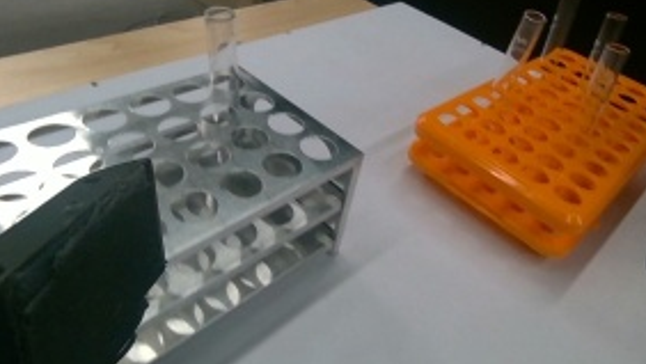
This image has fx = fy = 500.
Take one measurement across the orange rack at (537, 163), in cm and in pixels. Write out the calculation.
Actual size ≈ 12.3 cm
Opposite edges: (480, 87), (619, 188)
Size in pixels = √((619 − 480)² + (188 − 87)²) = 172 px
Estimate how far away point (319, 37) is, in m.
0.51
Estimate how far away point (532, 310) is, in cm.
28.6
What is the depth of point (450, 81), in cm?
49.0
